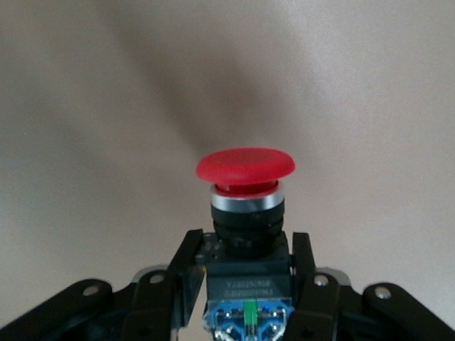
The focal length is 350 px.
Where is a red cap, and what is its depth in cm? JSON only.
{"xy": [246, 171], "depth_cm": 13.1}
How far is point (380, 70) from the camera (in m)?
0.275
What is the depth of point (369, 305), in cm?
10.4
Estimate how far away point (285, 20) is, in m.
0.262
